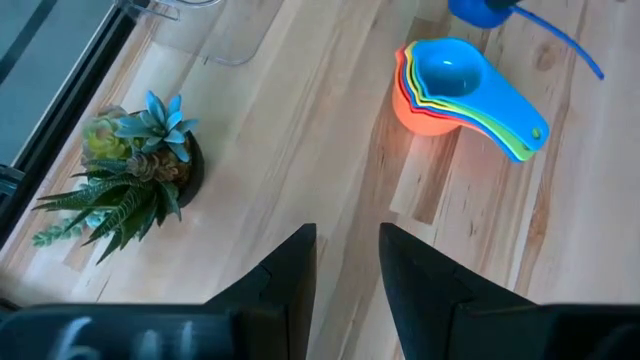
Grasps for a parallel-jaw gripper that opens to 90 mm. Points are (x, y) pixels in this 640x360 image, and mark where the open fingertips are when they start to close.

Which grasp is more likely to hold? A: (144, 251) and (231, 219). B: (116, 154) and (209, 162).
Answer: B

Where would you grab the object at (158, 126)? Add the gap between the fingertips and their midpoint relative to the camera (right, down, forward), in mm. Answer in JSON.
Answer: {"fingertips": [[119, 143], [196, 203]], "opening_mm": 88, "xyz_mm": [-132, -9, 258]}

